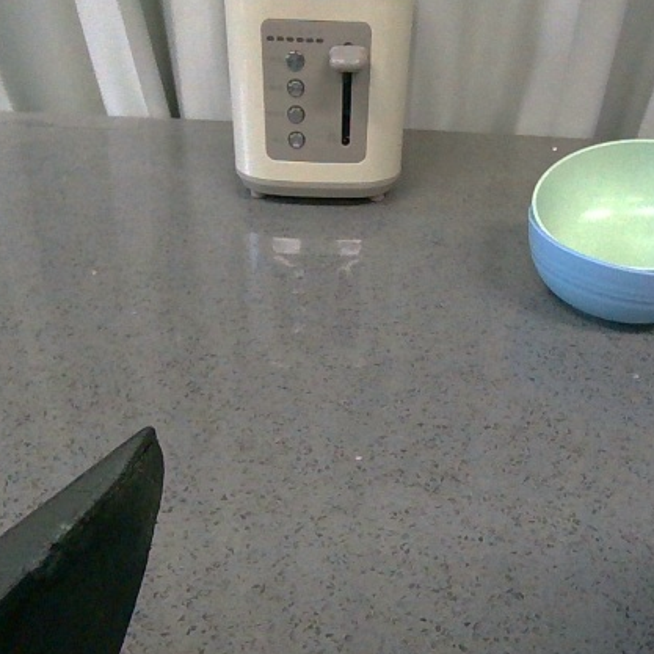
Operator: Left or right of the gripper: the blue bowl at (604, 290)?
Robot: right
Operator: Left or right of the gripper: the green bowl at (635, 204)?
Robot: right
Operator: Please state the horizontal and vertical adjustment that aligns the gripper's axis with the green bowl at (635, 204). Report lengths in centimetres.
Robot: right by 19.5 centimetres / down by 8.6 centimetres
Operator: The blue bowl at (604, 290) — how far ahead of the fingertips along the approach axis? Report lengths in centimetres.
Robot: 25.3 centimetres
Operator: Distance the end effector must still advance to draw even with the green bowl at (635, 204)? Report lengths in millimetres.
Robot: 359 millimetres
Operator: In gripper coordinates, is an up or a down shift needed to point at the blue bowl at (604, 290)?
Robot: down
